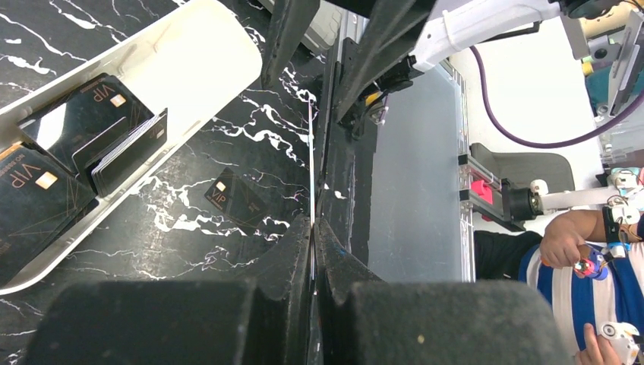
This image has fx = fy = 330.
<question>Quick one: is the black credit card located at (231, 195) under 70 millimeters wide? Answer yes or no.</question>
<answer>Yes.</answer>
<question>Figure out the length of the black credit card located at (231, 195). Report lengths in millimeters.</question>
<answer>close to 81 millimeters</answer>
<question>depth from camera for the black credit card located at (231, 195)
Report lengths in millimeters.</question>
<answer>Approximately 427 millimeters.</answer>
